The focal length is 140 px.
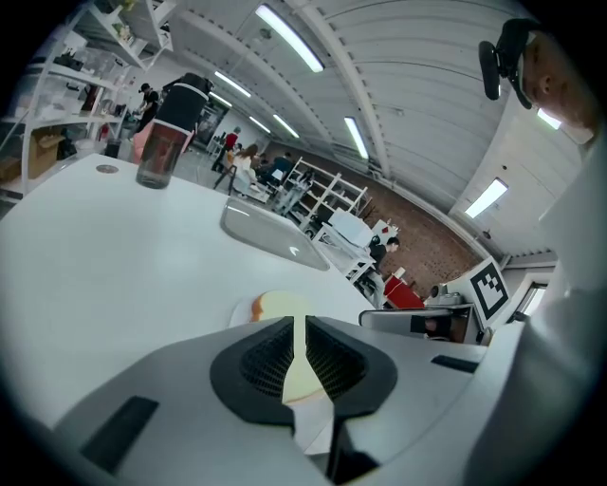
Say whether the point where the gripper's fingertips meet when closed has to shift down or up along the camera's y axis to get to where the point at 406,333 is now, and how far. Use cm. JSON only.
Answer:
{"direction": "down", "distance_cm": 5.0}

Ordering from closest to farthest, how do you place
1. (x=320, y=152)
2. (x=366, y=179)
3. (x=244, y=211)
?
(x=244, y=211)
(x=366, y=179)
(x=320, y=152)

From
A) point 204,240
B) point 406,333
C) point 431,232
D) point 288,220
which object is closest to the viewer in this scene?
point 406,333

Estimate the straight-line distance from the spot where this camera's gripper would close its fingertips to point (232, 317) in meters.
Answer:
0.10

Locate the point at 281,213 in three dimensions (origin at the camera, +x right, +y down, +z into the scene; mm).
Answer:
(-630, -945, 4217)

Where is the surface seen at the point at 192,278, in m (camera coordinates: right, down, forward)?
(-0.143, 0.044, 0.158)

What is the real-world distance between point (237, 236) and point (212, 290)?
0.15 metres

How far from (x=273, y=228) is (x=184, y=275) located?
350mm

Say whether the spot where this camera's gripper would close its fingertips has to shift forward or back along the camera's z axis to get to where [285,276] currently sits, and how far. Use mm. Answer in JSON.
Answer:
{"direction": "forward", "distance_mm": 191}

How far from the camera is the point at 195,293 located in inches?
5.74

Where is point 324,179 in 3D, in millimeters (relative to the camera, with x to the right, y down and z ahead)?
(761, -2184, 4565)

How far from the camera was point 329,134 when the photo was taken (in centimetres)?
381.0

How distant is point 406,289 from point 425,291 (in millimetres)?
696

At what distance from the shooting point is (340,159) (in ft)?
14.07

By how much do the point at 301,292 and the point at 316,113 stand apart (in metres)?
4.63

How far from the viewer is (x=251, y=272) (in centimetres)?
24.5

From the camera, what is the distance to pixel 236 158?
2501 mm

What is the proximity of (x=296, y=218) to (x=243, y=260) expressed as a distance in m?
4.57

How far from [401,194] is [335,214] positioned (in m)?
2.71

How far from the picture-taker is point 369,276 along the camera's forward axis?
8.126ft

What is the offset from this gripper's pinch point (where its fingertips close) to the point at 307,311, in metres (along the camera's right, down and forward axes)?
(0.000, 0.045, 0.088)

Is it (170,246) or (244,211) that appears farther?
(244,211)

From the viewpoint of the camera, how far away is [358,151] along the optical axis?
3.57m

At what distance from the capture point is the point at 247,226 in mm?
370

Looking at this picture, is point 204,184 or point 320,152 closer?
point 204,184

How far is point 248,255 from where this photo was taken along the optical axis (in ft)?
0.92

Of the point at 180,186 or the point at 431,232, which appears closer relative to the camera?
the point at 180,186
